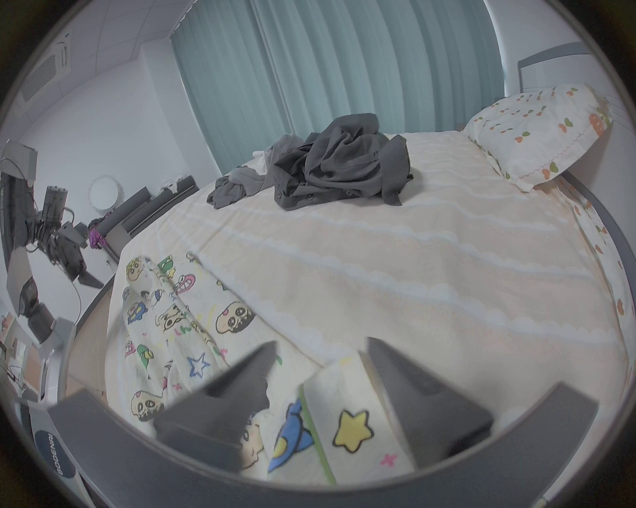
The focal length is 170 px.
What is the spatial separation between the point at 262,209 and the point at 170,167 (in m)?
2.756

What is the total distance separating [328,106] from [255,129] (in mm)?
898

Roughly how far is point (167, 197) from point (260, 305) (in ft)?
9.188

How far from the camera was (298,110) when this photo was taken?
122.3 cm

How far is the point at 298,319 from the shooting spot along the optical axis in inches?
5.67

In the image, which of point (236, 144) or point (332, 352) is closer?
point (332, 352)

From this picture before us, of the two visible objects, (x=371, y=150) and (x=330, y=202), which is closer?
(x=371, y=150)

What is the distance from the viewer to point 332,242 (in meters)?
0.212

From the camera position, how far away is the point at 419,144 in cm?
49.2

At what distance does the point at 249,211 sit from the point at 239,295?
260 millimetres

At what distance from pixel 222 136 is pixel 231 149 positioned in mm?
234

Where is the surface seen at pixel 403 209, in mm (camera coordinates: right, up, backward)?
(123, 64, -226)

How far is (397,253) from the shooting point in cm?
17.0

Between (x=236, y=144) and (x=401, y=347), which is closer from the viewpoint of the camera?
(x=401, y=347)

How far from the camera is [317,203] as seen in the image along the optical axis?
309 mm

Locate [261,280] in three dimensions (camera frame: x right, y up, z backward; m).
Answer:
(-0.066, -0.031, -0.194)

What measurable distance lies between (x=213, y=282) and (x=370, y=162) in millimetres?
269

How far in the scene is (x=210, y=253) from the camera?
0.926ft

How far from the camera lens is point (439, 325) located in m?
0.106

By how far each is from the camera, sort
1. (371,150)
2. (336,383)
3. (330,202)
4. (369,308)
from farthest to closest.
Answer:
(330,202), (371,150), (369,308), (336,383)

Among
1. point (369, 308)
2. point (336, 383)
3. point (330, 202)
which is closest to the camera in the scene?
point (336, 383)

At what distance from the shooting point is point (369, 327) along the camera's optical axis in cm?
12.3

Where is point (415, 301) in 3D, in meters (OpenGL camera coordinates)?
(0.080, -0.038, -0.125)
